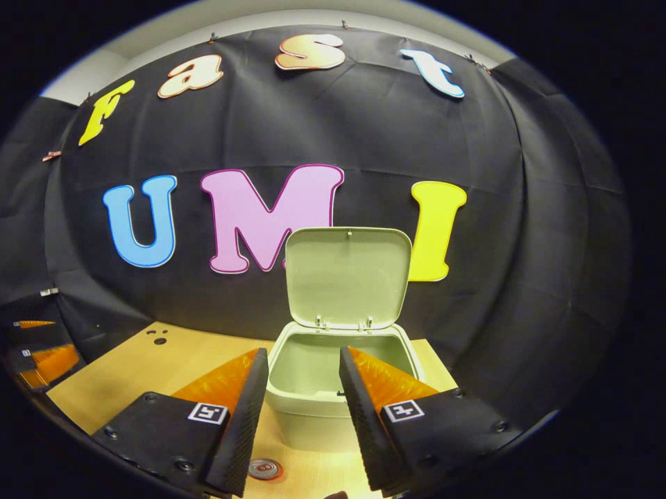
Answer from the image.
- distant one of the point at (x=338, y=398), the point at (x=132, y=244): The point at (x=132, y=244)
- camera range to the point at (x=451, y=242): 542 millimetres
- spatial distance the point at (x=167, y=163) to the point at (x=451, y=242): 809 millimetres
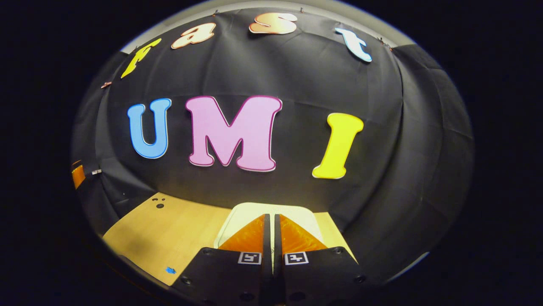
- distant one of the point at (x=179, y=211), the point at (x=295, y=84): The point at (x=179, y=211)
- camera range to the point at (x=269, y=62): 361 millimetres
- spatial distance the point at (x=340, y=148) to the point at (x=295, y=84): 310 millimetres
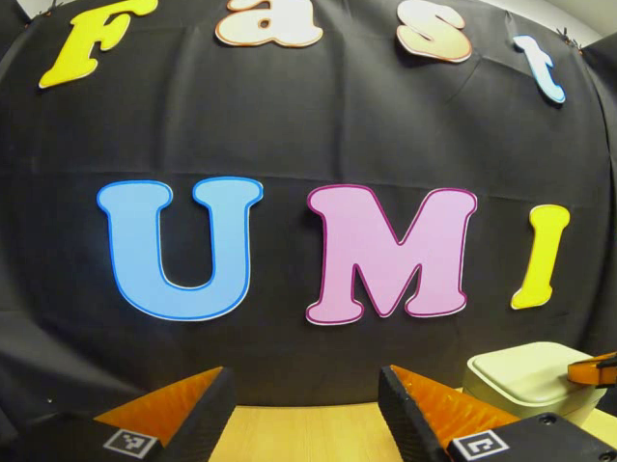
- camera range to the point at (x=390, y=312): 595 millimetres
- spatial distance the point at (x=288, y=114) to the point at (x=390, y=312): 491 millimetres
